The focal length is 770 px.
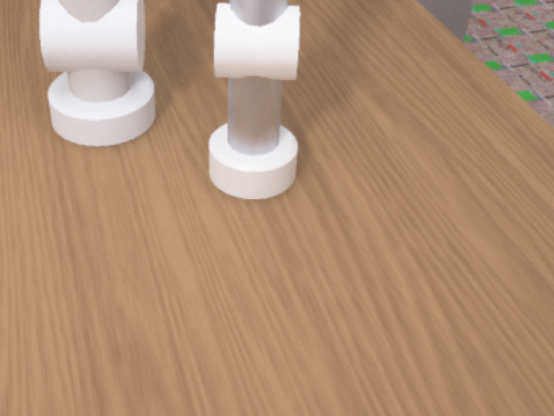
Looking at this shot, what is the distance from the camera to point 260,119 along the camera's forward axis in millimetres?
568

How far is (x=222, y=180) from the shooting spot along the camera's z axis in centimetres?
59.6

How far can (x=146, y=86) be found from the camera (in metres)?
0.66

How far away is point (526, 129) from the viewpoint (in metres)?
0.69

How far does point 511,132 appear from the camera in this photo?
27.14 inches

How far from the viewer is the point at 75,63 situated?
0.60 m

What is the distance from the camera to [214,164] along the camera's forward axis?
0.60 metres
